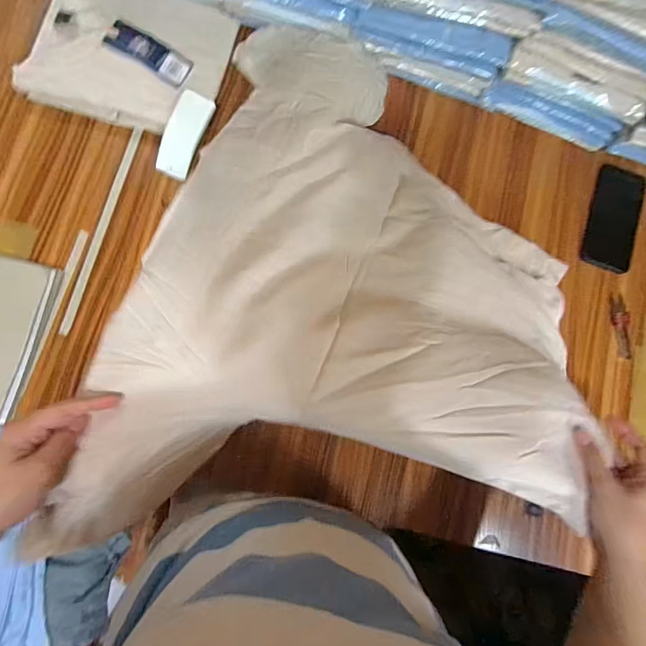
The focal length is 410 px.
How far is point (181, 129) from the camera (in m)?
0.587
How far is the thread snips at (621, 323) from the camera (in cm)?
65.0
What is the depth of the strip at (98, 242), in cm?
58.8
